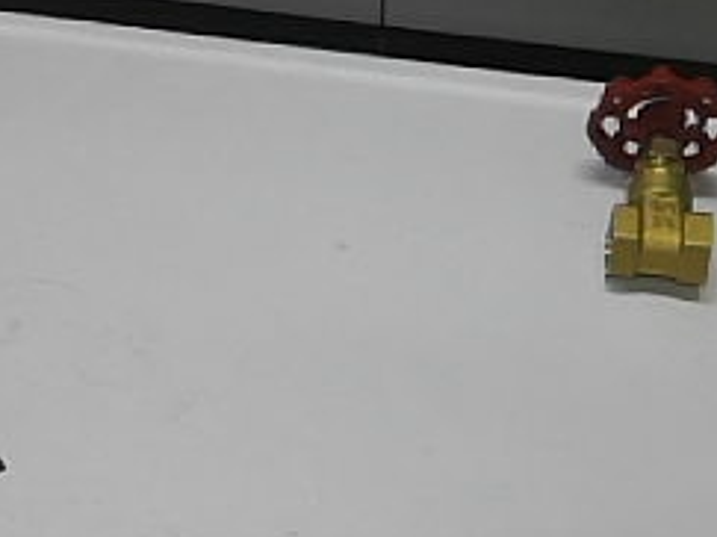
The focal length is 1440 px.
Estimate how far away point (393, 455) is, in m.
0.427
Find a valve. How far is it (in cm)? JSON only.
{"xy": [659, 128], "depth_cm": 50.9}
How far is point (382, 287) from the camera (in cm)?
47.7
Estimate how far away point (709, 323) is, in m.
0.481
